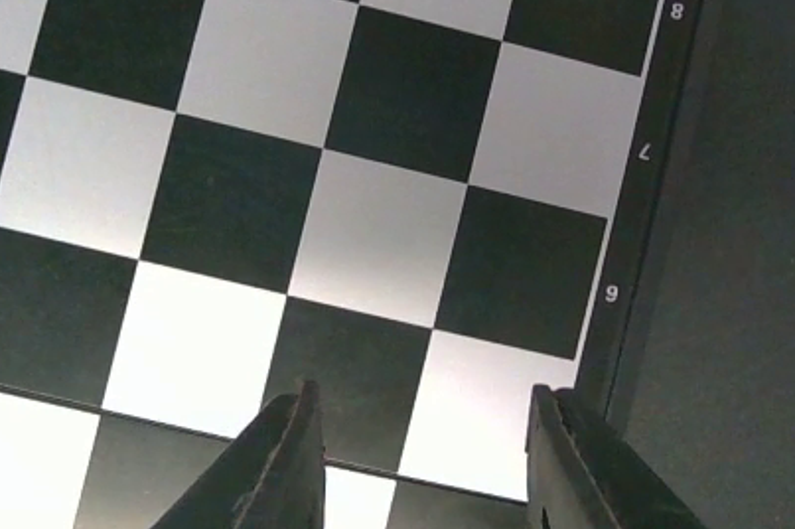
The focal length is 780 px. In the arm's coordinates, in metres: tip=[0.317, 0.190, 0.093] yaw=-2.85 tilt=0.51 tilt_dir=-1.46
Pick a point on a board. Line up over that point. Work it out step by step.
Board: at (204, 91)
Where the gripper would land: (394, 338)
Gap right in the picture: about -0.040 m
Gap up in the picture: about 0.052 m
Picture right, in the arm's axes = (cos(yaw), sin(yaw)) = (cos(-2.85), sin(-2.85)) = (-0.958, -0.287)
Picture up, in the arm's axes = (-sin(yaw), cos(yaw)) = (0.287, -0.958)
Move = gap right * picture right + gap up * picture up = -0.040 * (-0.958, -0.287) + 0.052 * (0.287, -0.958) = (0.053, -0.038) m
New position = tip + move = (0.317, 0.190) + (0.053, -0.038) = (0.370, 0.152) m
Distance to move = sqrt(0.053^2 + (-0.038)^2) = 0.065 m
Lined up before the move (within 0.02 m)? 0.065 >= 0.02, so no
